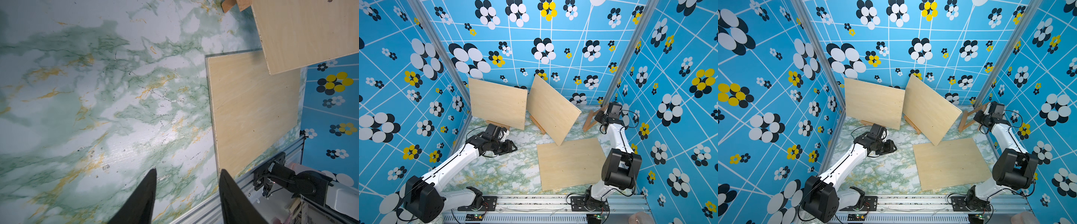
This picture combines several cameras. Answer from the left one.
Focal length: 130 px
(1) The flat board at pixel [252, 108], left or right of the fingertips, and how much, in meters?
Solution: Approximately 0.191 m right.
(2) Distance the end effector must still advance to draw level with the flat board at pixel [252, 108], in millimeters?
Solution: 252 mm or so.
